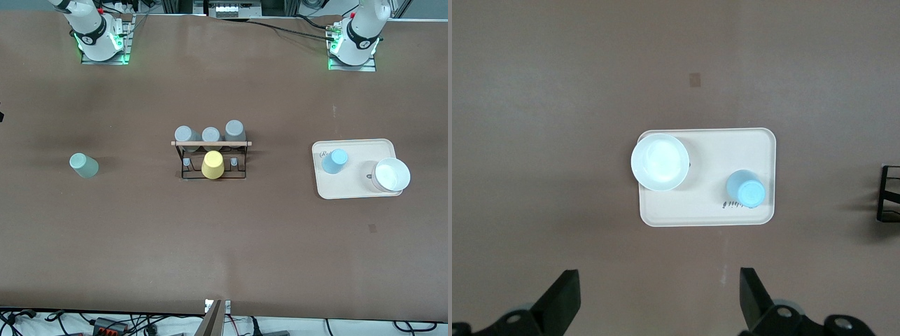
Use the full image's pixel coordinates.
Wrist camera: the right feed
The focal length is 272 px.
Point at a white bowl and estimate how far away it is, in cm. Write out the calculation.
Position in the image: (659, 162)
Endpoints: (631, 162), (689, 162)
Size in pixels = 689 - 631 = 58 px
Physical size ~ 12.1 cm
Distance = focal length * physical size / size in pixels = 272 * 12.1 / 58 = 56.7 cm
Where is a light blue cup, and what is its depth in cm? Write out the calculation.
Position in the image: (746, 189)
Endpoints: (735, 200), (757, 177)
Size in pixels = sqrt((757 - 735)**2 + (200 - 177)**2) = 32 px
Physical size ~ 6.5 cm
Distance = focal length * physical size / size in pixels = 272 * 6.5 / 32 = 55.2 cm
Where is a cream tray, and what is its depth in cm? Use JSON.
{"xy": [704, 213], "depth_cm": 62.5}
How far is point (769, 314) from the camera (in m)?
0.105
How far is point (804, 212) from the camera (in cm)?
62.4
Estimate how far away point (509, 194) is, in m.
0.623
